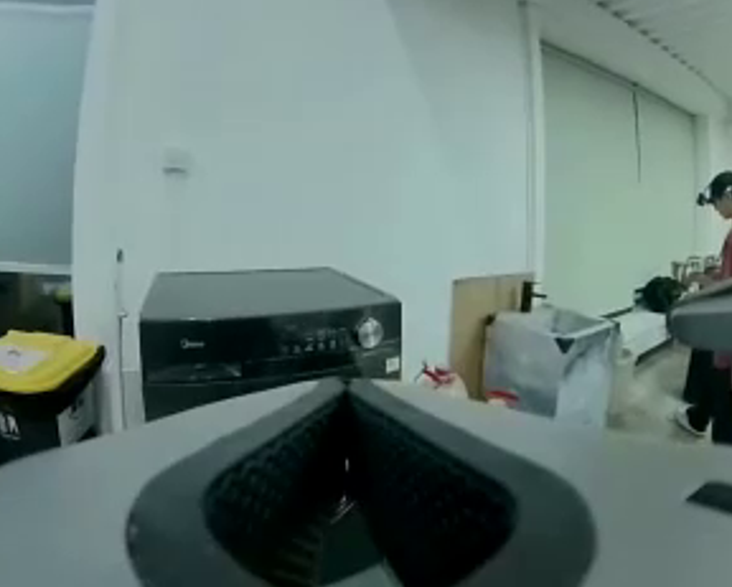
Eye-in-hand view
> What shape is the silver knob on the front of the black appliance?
The silver knob is round.
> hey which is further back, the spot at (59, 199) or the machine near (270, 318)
Looks like the spot at (59, 199).
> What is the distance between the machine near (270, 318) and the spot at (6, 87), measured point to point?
roughly 1.72 m
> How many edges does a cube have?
A cube has twelve edges.
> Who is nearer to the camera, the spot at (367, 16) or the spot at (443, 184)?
Closer: the spot at (367, 16)
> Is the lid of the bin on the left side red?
No, the lid of that bin is yellow.
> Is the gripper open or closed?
Closed at the tips.
